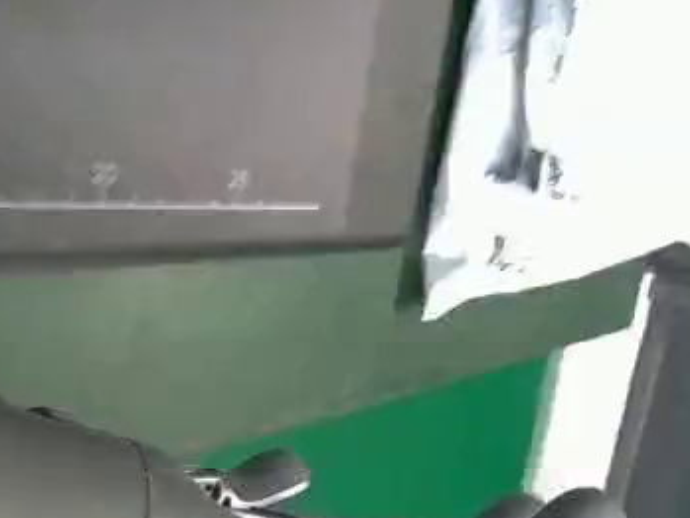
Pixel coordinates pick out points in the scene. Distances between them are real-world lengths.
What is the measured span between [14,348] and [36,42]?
10.6 cm

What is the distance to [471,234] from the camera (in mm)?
416

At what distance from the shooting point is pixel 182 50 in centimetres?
25.1

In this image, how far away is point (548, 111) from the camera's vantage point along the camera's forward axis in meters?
0.39

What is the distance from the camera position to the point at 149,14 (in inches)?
9.43

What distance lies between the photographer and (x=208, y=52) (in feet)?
0.84

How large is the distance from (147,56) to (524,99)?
204 mm

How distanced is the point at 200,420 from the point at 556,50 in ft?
0.72

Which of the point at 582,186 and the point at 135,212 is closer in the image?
the point at 135,212

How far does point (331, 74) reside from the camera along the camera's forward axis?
0.981 feet

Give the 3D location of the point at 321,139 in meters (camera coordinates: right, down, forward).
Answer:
(-0.008, -0.042, 0.304)

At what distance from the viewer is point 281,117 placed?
287 millimetres

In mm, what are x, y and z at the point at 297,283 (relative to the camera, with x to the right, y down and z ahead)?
(-19, 11, 368)

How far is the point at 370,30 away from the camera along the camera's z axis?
308 millimetres

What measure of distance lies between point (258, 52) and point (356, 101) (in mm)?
52

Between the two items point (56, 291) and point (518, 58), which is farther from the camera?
point (518, 58)

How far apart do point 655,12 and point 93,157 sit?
0.896ft

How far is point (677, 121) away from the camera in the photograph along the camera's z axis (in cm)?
43.0

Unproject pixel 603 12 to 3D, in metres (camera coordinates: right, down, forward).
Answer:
(0.113, -0.107, 0.368)

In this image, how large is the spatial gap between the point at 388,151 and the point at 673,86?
0.572 ft
